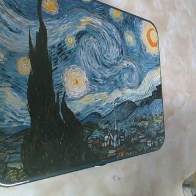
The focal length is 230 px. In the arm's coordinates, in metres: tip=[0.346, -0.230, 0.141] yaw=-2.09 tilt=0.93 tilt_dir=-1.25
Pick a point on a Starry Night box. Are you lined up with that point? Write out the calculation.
Starry Night box: pixel (72, 75)
Going straight down, the gripper lands at: (22, 154)
Gap right in the picture ≈ 0.034 m
Gap up in the picture ≈ 0.052 m
Picture right, in the arm's axes = (cos(yaw), sin(yaw)) = (cos(-2.09), sin(-2.09)) = (-0.496, -0.868)
Picture up, in the arm's axes = (-sin(yaw), cos(yaw)) = (0.868, -0.496)
Move = gap right × picture right + gap up × picture up = 0.034 × (-0.496, -0.868) + 0.052 × (0.868, -0.496) = (0.028, -0.055) m
Goal = tip + move = (0.346, -0.230) + (0.028, -0.055) = (0.374, -0.285) m
Length of the move = √(0.028² + (-0.055)²) = 0.062 m
Lined up (within 0.02 m)? 0.062 ≥ 0.02, so no
